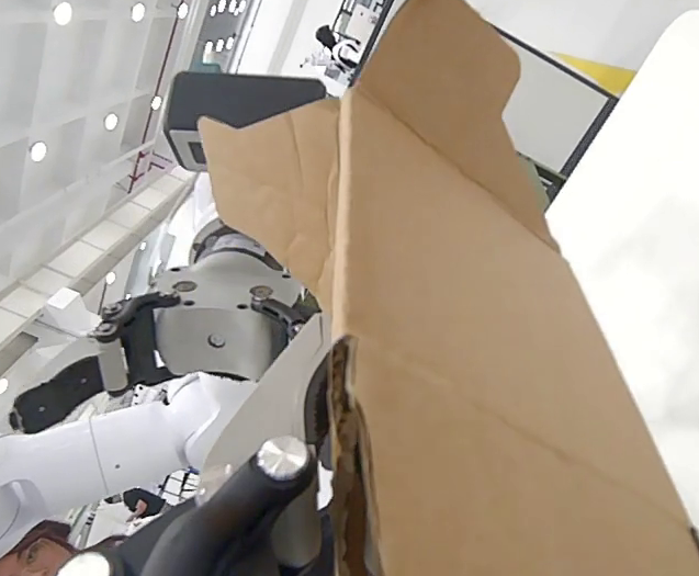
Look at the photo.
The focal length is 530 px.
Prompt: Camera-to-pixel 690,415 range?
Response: about 0.31 metres

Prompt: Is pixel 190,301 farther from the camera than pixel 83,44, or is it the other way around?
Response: pixel 83,44

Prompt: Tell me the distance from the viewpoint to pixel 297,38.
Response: about 6.31 metres

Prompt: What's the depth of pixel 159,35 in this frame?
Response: about 6.60 metres

